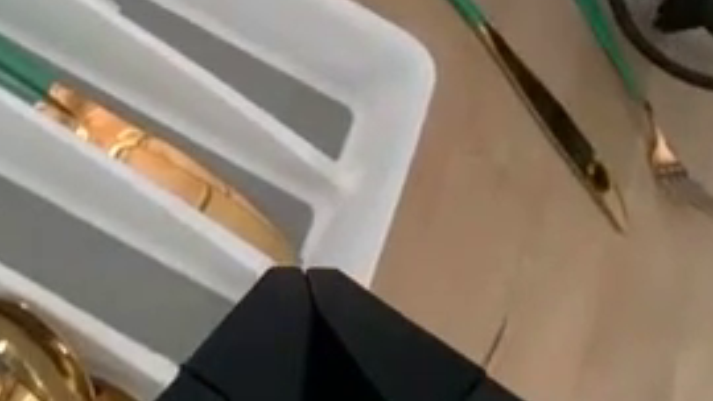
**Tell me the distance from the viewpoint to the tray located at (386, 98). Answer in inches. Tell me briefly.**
15.9 in, roughly.

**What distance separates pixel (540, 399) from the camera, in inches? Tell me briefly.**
I'd say 16.1 in.

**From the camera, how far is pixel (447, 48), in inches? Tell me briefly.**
That's 18.7 in.

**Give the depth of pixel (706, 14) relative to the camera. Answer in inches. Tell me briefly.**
Its depth is about 17.7 in.

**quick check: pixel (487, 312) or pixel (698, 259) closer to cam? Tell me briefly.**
Pixel (487, 312) is in front.

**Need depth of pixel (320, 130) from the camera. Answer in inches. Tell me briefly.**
16.2 in or so.

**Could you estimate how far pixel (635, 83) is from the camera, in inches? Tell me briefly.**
The camera is 20.8 in from pixel (635, 83).

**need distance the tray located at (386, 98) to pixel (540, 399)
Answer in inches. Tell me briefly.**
Looks like 6.0 in.

